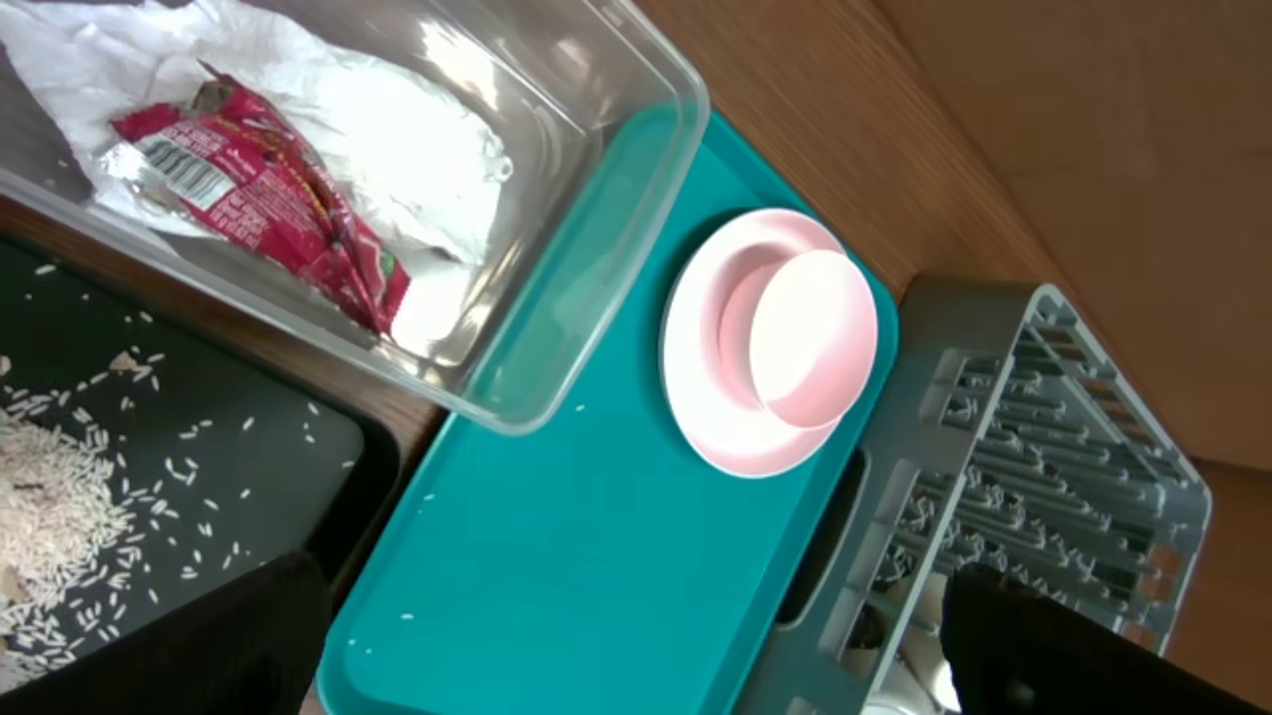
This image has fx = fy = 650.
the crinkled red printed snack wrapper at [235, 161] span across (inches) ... 1.9
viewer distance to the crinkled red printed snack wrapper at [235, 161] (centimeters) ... 24.6
